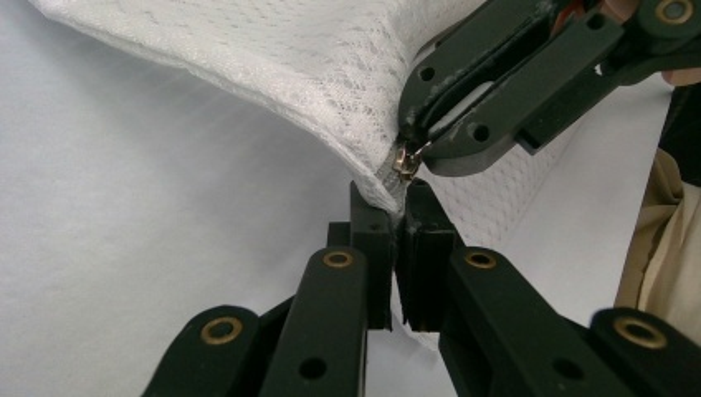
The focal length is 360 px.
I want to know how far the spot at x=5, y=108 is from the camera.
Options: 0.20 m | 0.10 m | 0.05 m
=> 0.10 m
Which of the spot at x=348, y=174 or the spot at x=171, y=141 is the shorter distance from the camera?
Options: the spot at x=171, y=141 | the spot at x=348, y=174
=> the spot at x=171, y=141
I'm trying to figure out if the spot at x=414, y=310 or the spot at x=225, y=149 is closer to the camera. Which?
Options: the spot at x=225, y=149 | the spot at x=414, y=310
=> the spot at x=414, y=310
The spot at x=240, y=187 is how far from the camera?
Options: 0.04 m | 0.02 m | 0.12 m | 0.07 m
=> 0.12 m
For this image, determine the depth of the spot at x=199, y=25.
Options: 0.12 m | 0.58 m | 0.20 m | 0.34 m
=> 0.12 m
